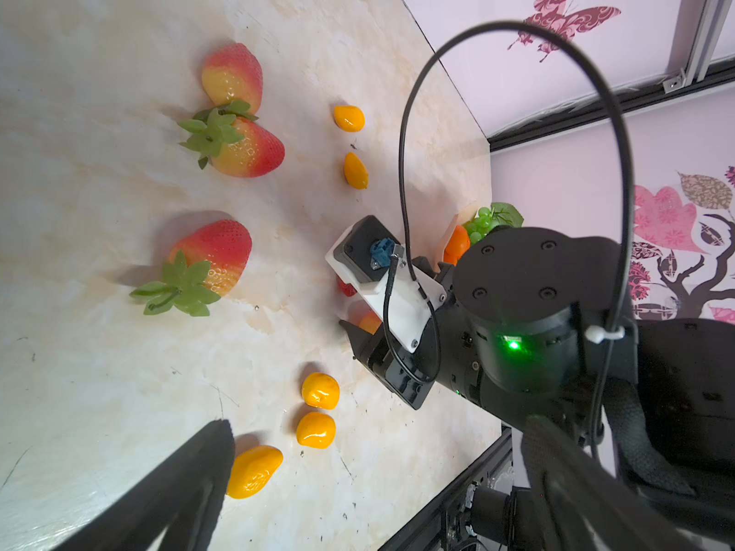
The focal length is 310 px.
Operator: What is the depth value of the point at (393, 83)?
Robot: Close to 43.2 cm.
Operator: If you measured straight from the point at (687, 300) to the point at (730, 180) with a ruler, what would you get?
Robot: Around 24.4 cm, point to point.
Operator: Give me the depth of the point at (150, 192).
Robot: Maybe 18.6 cm.
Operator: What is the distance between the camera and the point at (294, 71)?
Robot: Its depth is about 28.2 cm.
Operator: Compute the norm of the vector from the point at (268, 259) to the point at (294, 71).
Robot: About 16.9 cm.
